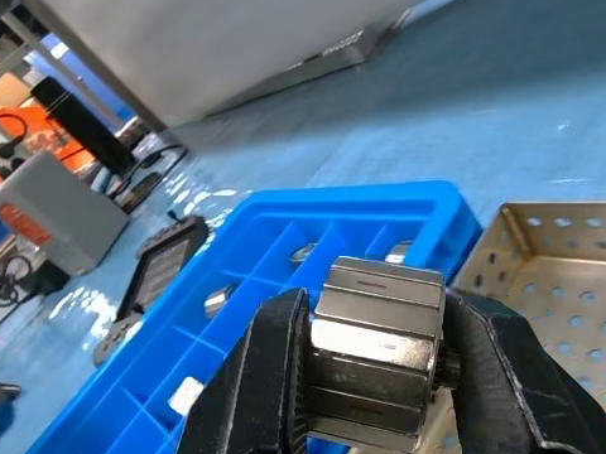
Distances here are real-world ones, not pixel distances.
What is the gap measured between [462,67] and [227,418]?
46.2 cm

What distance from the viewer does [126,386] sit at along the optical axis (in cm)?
34.8

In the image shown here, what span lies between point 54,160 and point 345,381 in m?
0.817

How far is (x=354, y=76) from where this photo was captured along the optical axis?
0.645 m

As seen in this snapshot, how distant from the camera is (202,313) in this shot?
37.5cm

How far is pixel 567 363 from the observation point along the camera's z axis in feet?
0.636

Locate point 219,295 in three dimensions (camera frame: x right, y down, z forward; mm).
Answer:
(-58, 49, 350)

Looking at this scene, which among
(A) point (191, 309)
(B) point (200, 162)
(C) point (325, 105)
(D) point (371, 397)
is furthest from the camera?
(B) point (200, 162)

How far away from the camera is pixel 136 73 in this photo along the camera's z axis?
110.1 cm

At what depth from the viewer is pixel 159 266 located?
53.0 cm

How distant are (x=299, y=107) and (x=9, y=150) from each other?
2.300ft

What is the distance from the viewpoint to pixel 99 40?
107.8 cm

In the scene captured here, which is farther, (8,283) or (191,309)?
(8,283)

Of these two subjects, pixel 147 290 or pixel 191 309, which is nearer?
pixel 191 309

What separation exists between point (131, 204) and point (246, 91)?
0.285m

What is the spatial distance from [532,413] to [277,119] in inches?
26.99

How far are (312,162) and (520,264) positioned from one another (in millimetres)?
313

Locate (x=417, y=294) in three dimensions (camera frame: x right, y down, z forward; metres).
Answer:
(0.021, 0.012, 0.090)

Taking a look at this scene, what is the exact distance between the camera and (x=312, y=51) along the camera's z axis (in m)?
0.736

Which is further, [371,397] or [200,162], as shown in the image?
[200,162]

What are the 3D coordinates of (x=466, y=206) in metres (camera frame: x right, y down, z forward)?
(0.080, -0.010, 0.240)

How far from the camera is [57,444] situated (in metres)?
0.325

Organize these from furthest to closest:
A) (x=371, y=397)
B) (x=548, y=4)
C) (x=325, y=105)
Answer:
(x=325, y=105)
(x=548, y=4)
(x=371, y=397)
